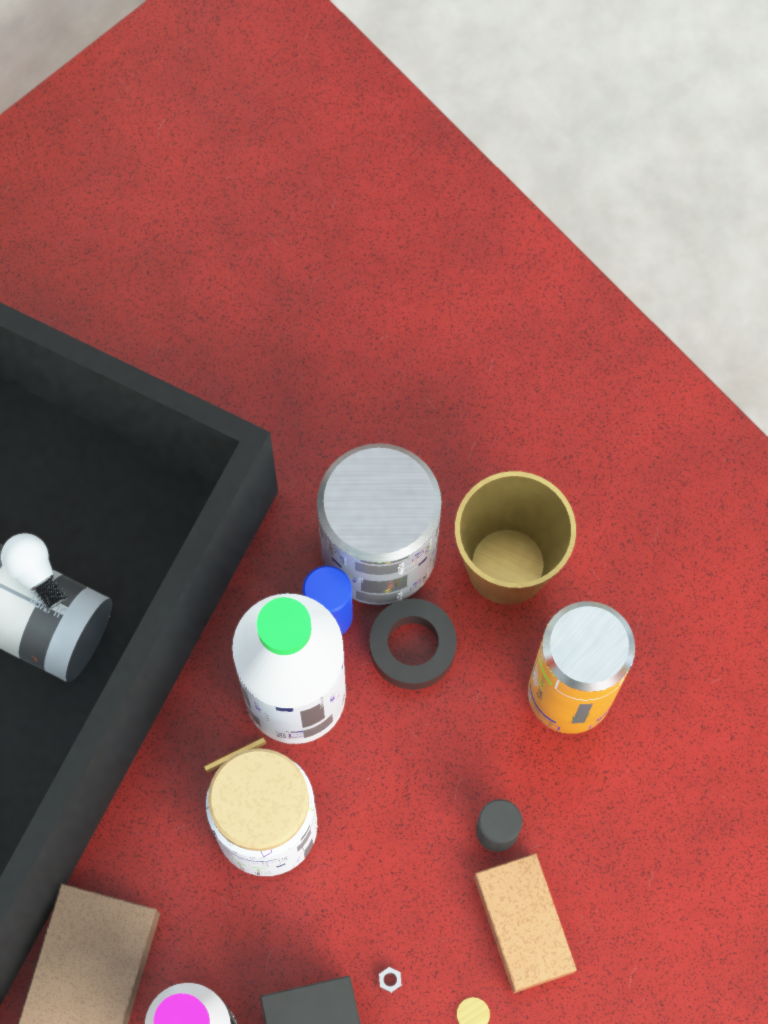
Query: I'd like the distance from the camera to point (295, 849).
Result: Roughly 1.30 metres.
Query: Estimate depth: point (501, 883).
Result: Roughly 1.34 metres.
Query: Quick one: depth of the bulb seen at (32, 568)?
Result: Roughly 1.33 metres.
Query: Please estimate how far the bottle seen at (290, 667) lies from point (188, 585).
Result: Roughly 0.09 metres.
Query: Estimate the distance from the camera to the bottle seen at (290, 667).
Result: Roughly 1.24 metres.
Query: In this picture, how far from the camera is the can seen at (380, 521)?
Result: Roughly 1.31 metres.
Query: Give me the depth of point (516, 126).
Result: Roughly 2.39 metres.
